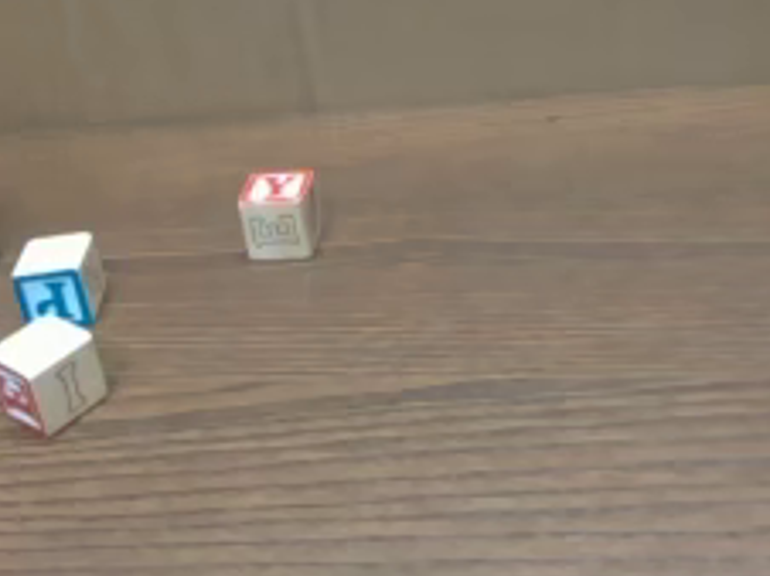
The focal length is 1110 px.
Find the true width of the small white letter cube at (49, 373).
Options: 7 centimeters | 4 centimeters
4 centimeters
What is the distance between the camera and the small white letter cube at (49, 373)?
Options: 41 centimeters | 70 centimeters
41 centimeters
